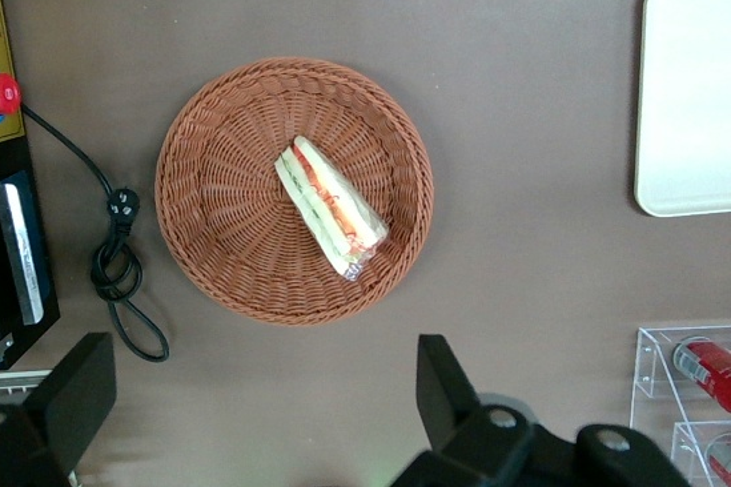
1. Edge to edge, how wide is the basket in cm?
29.2 centimeters wide.
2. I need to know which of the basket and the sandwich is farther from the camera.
Farther: the basket
